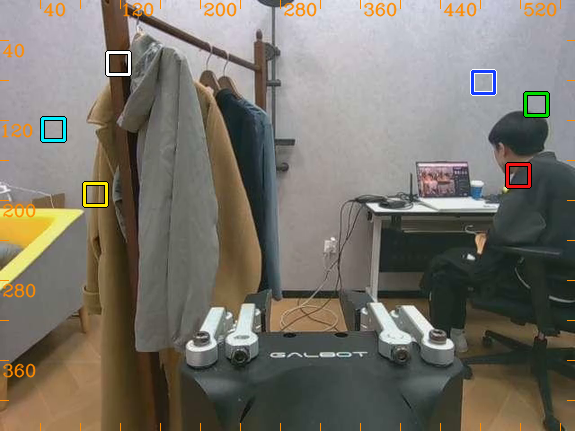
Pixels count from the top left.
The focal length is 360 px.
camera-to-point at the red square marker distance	1379mm
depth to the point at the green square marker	2301mm
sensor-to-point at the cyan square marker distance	2356mm
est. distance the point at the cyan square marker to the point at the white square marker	1979mm
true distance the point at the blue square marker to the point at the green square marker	387mm
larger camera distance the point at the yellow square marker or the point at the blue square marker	The point at the blue square marker
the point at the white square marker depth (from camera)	800mm
